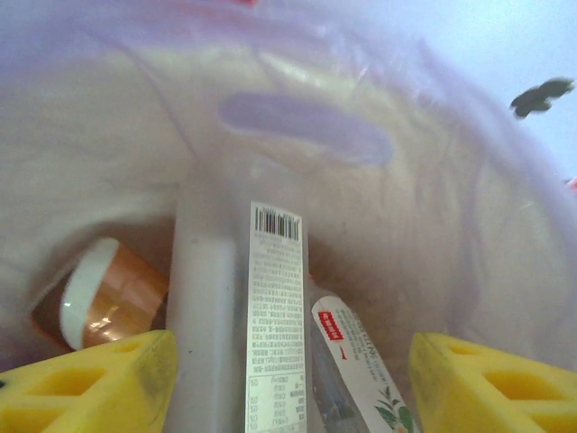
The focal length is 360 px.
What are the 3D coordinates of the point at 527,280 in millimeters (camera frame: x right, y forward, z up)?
(90, 132, -24)

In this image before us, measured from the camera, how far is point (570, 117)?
0.950ft

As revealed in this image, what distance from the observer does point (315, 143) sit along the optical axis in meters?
0.188

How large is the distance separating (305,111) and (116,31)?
0.277 feet

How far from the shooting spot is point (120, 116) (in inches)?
5.97

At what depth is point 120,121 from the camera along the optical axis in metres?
0.154

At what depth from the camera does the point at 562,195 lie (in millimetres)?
121

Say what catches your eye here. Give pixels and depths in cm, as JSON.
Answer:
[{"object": "bin", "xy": [433, 226], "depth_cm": 17.4}]

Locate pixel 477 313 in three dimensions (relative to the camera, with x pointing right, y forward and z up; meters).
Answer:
(0.089, 0.165, -0.046)

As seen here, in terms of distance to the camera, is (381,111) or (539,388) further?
(381,111)

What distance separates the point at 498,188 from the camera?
137 millimetres

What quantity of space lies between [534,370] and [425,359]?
22 mm

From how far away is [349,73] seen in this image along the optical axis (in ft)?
0.487

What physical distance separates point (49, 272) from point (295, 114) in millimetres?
150

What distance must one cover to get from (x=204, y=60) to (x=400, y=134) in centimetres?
9.2

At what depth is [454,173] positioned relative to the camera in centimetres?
15.1

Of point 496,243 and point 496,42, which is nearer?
point 496,243

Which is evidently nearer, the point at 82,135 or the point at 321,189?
the point at 82,135
